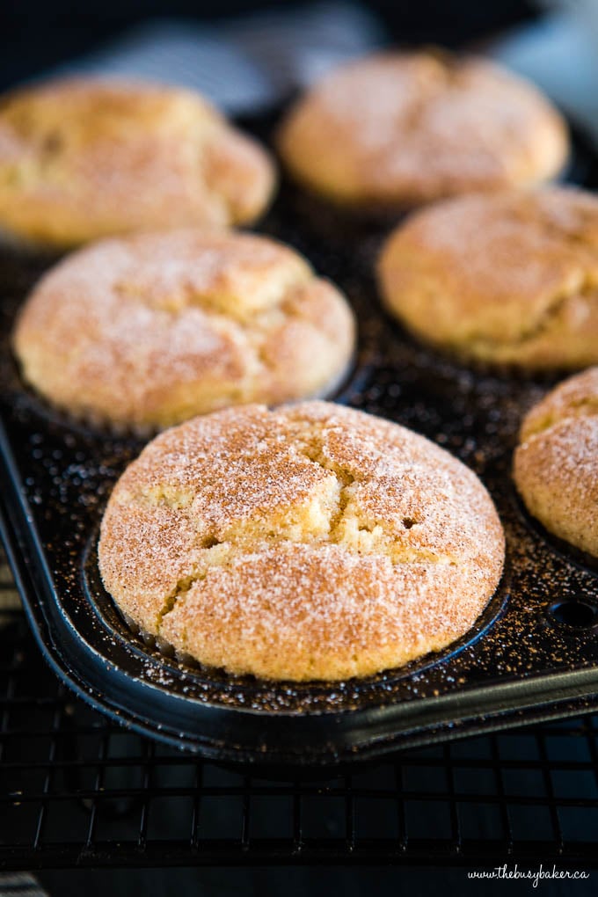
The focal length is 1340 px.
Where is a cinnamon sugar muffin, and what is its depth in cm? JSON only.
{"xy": [300, 542], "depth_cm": 25.3}
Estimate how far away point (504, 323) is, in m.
0.32
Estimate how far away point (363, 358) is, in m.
0.33
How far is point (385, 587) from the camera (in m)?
0.25
